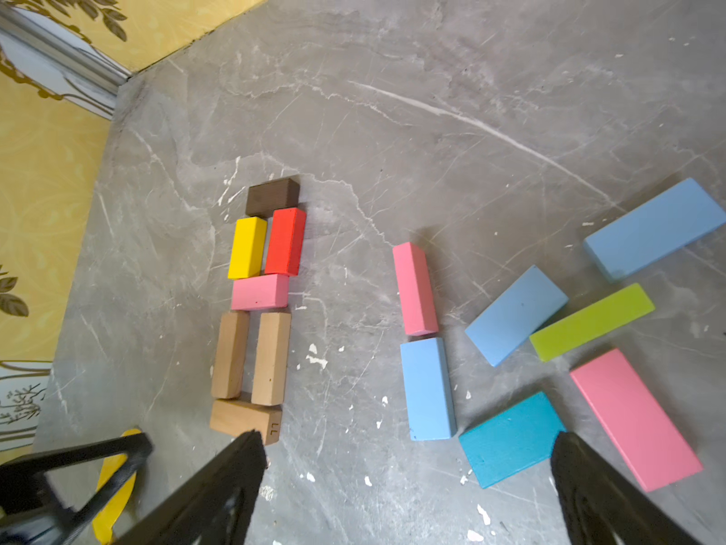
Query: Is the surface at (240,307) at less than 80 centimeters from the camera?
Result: yes
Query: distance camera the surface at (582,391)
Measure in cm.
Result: I'd estimate 15.9 centimeters.
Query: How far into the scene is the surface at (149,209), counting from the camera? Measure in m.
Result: Close to 0.477 meters.
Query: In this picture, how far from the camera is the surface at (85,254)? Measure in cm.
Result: Approximately 55.1 centimeters.
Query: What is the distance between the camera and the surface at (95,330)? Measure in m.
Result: 0.482 meters, roughly.
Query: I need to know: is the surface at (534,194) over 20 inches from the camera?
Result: no
